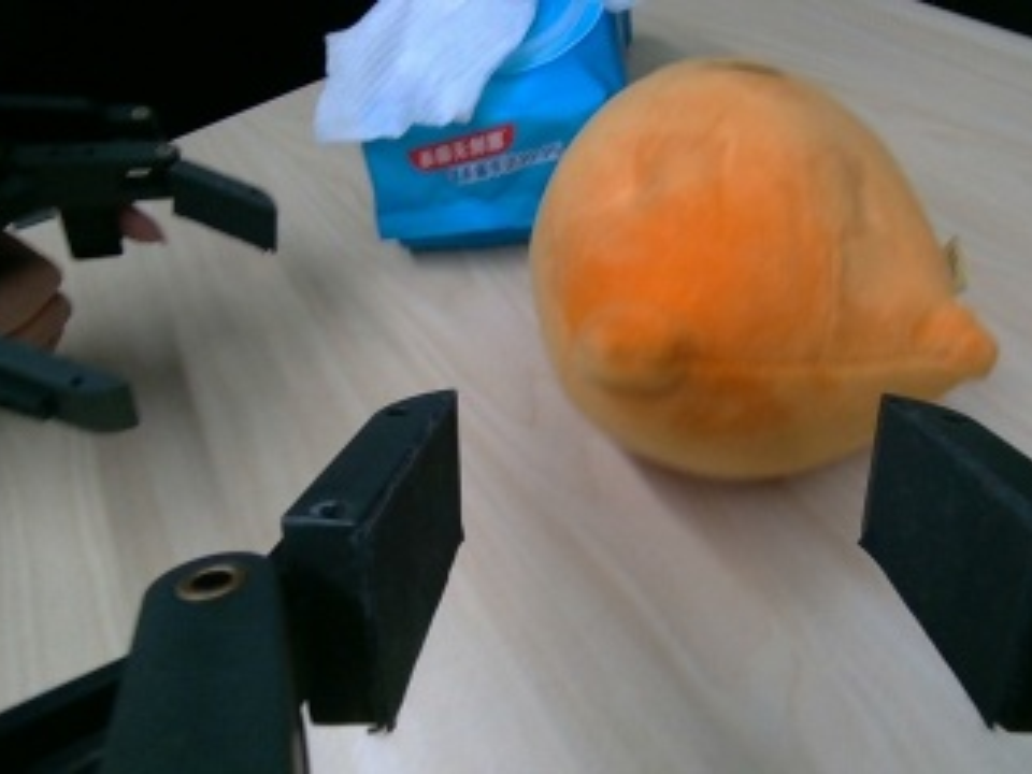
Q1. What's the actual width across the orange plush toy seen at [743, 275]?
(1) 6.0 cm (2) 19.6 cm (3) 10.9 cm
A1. 3

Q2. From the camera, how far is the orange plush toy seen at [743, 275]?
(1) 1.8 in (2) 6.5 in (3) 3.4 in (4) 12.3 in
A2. 2

